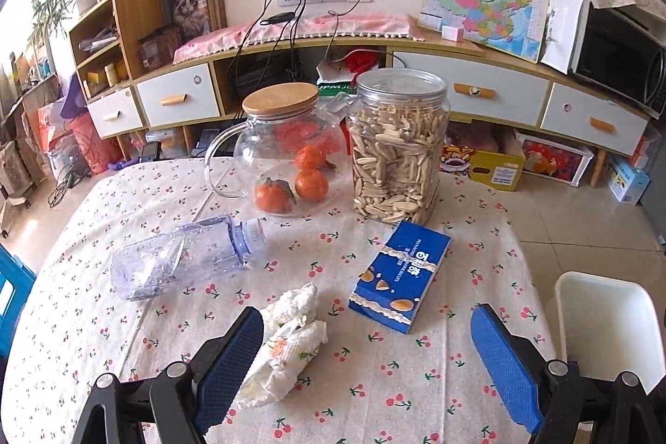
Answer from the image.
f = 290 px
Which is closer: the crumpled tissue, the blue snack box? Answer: The crumpled tissue.
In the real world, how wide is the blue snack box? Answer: 2.2 inches.
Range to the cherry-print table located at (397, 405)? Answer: 7.6 inches.
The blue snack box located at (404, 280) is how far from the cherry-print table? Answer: 4.3 inches.
